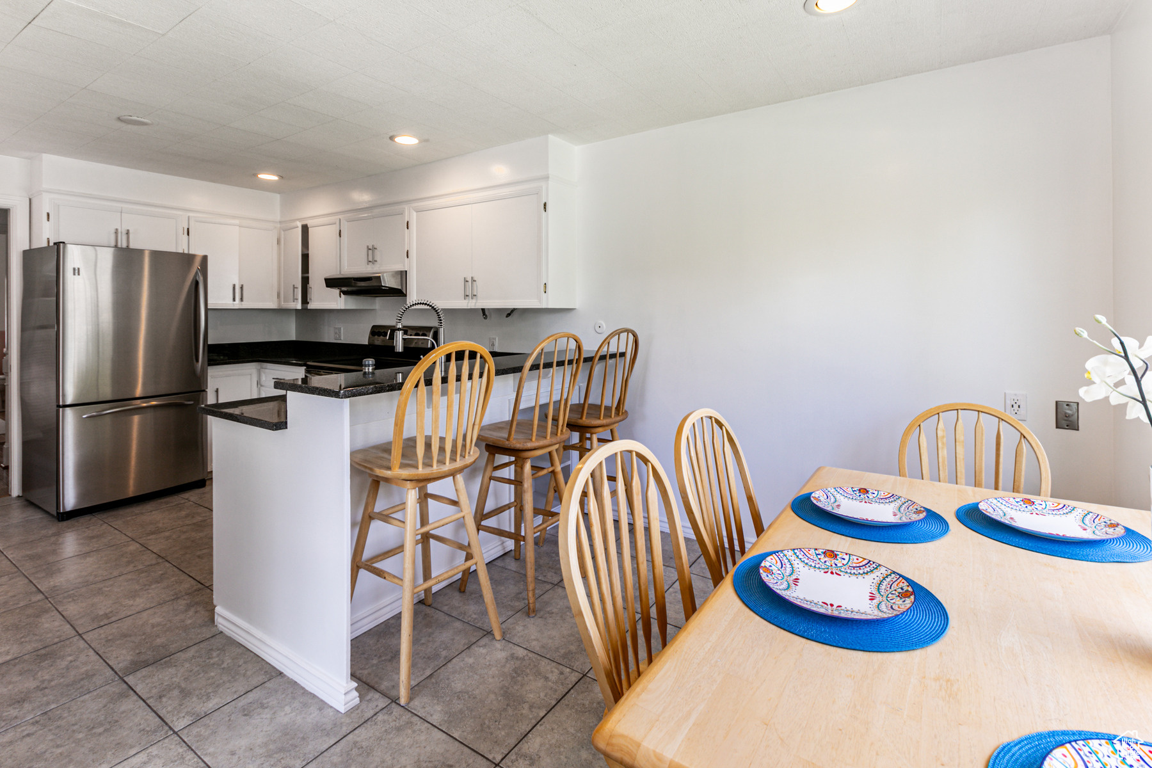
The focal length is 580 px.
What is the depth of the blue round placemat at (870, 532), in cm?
136.0
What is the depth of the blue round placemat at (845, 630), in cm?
92.8
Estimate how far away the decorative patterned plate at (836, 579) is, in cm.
104.1
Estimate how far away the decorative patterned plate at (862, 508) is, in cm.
146.1
